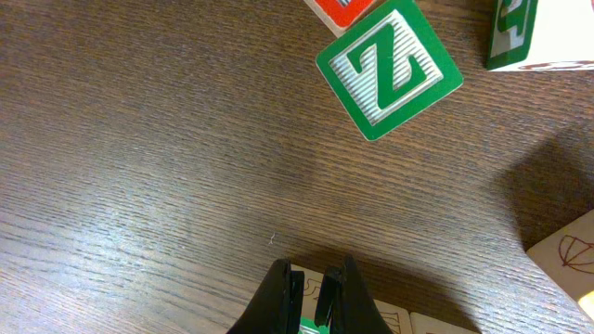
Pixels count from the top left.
<question>Depth reading at point 165,96? Measure in centimetres.</question>
<answer>Roughly 13.6 centimetres.</answer>
<question>camera to point 101,190 distance pls
Measure in centimetres.</question>
<answer>Point 101,190 sits about 15.5 centimetres away.</answer>
<question>What's the range from the camera to point 458,106? Measure in centimetres.</question>
<answer>Point 458,106 sits about 10.8 centimetres away.</answer>
<question>What's the camera's distance to point 45,71? Measure in centimetres.</question>
<answer>14.9 centimetres from the camera.</answer>
<question>Give the 3D distance separating point 45,71 and point 458,106. Measure in centimetres.</question>
<answer>About 19.0 centimetres.</answer>
<question>Is point 110,182 less than 20 centimetres out from the lens?</question>
<answer>Yes.</answer>
<question>I'm trying to figure out if point 340,303 or point 313,142 is closer to the camera. Which?</question>
<answer>That's point 340,303.</answer>
